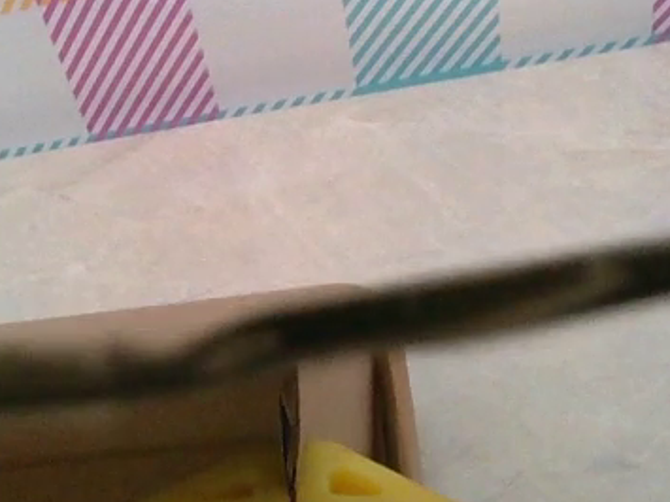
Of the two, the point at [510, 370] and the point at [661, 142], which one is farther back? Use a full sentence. Out of the point at [510, 370] and the point at [661, 142], the one further from the camera is the point at [661, 142].
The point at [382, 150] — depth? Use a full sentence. The distance from the camera to the point at [382, 150] comes out to 377 millimetres.
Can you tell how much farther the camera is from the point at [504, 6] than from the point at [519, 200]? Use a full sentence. With the point at [519, 200] set to zero depth, the point at [504, 6] sits at 101 millimetres.
